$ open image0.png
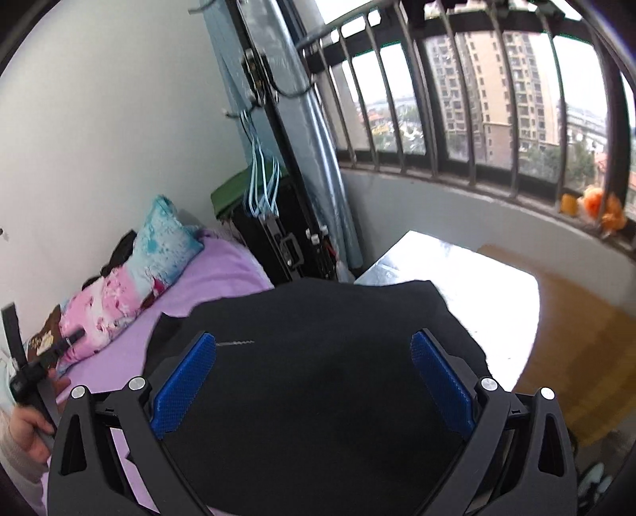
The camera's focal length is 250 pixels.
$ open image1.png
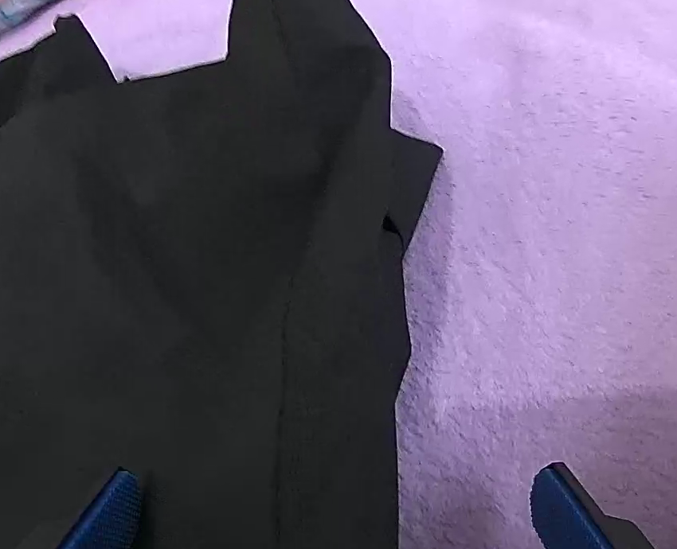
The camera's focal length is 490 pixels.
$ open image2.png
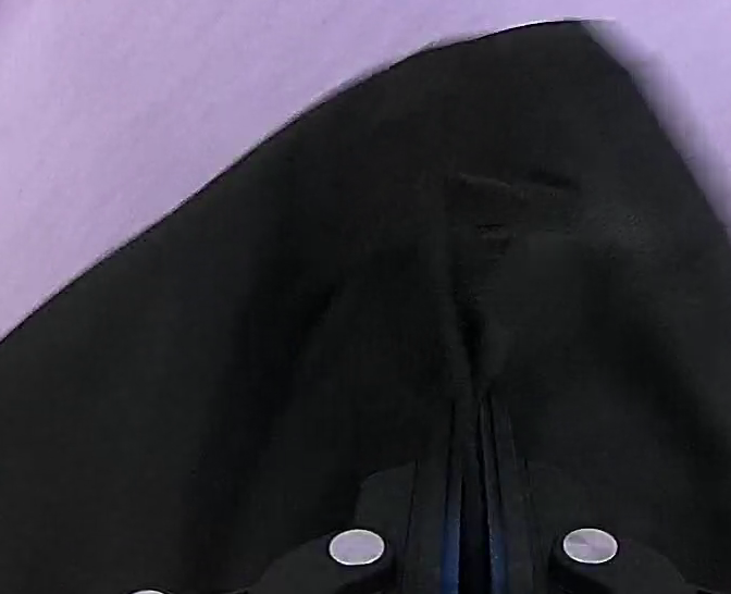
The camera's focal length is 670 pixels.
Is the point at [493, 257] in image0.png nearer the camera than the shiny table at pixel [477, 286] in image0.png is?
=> no
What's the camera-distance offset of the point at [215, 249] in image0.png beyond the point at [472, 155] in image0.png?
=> 14.4 in
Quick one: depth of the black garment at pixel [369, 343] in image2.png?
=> 6.1 in
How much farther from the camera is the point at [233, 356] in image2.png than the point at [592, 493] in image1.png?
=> 1.5 in
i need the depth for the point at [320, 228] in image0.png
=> 25.6 in
